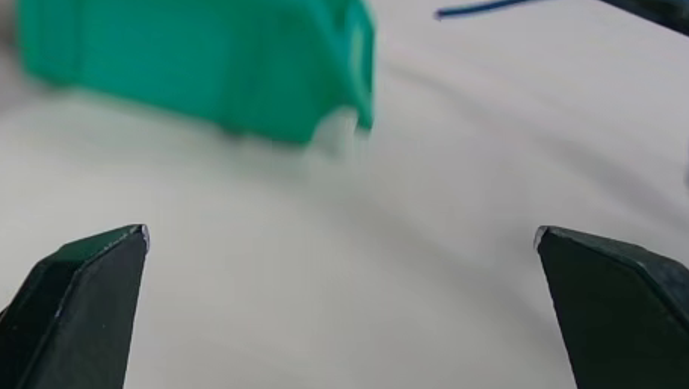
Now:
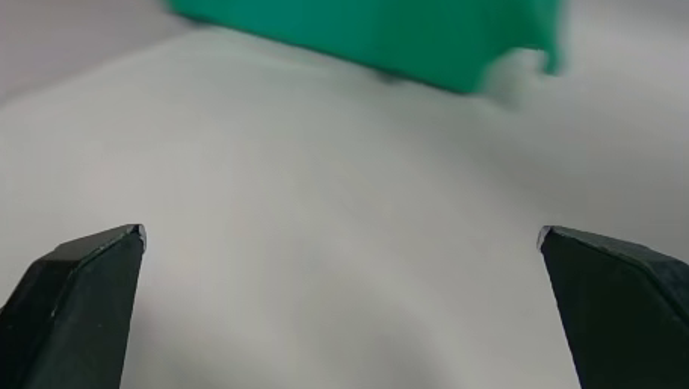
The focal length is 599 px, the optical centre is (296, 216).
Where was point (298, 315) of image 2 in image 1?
[160, 348]
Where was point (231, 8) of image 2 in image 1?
[87, 74]
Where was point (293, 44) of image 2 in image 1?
[147, 107]
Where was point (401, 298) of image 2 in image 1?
[248, 327]
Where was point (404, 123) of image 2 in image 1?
[247, 175]
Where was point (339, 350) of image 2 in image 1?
[197, 375]
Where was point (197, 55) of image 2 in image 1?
[55, 117]
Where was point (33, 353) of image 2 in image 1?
on the gripper
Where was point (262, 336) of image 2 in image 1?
hidden
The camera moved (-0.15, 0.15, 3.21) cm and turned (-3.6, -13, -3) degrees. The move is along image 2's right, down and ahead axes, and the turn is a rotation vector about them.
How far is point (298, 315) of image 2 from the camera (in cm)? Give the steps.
In image 1: (160, 348)
Lens distortion: small
Corrected for the turn = (160, 348) rotated by (3.6, 13, 3) degrees = (293, 303)
Shift in y = 303 - 315 = -12 px
Pixels from centre = 303 - 216 = 87 px
Depth = (focal length * move down - pixels from centre * move ahead) / shift = (599 * 0.15 - 87 * 3.21) / (-12) = (89.85 - 279.27) / (-12) = -189.42 / (-12) = 15.8 cm
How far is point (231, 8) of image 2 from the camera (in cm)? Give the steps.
In image 1: (87, 74)
Lens distortion: small
Corrected for the turn = (87, 74) rotated by (3.6, 13, 3) degrees = (237, 35)
Shift in y = 35 - 8 = 27 px
Pixels from centre = 35 - 216 = -181 px
Depth = (focal length * move down - pixels from centre * move ahead) / shift = (599 * 0.15 - (-181) * 3.21) / 27 = (89.85 - (-581.01)) / 27 = 670.86 / 27 = 24.8 cm
